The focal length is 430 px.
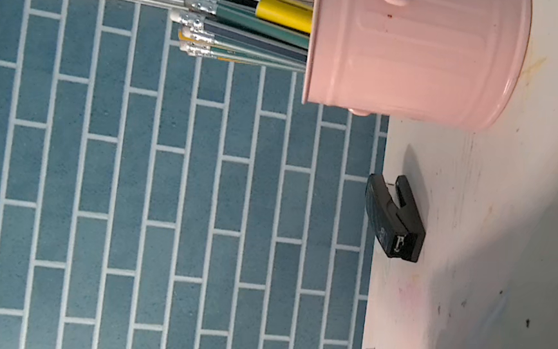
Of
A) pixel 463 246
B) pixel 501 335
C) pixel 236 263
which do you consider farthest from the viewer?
pixel 236 263

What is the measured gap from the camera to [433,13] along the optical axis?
213mm

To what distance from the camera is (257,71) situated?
0.60 m

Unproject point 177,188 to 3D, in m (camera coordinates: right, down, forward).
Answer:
(-0.125, 0.019, 0.598)

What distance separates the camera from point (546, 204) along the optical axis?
0.579 ft

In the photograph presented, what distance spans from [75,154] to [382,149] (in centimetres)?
39.4

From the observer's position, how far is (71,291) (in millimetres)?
593

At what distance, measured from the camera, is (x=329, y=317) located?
1.929ft

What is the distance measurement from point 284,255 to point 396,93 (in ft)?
1.28

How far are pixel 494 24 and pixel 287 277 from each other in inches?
17.34

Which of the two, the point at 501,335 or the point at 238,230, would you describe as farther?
the point at 238,230

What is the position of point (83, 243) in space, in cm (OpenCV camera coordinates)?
(-23.9, 8.3, 59.6)

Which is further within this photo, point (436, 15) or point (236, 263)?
point (236, 263)

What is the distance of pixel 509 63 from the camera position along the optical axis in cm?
21.6

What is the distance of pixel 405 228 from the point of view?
0.34 m

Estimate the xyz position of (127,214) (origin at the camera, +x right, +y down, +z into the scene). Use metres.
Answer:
(-0.186, 0.050, 0.597)

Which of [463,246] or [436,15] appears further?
[463,246]

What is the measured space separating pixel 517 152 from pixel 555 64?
4.3 centimetres

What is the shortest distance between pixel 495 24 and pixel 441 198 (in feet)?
0.42

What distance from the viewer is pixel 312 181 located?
59.6 centimetres

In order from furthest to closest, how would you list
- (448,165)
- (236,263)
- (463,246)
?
(236,263) > (448,165) > (463,246)

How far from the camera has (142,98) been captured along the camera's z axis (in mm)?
602

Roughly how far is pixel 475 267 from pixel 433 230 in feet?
0.27
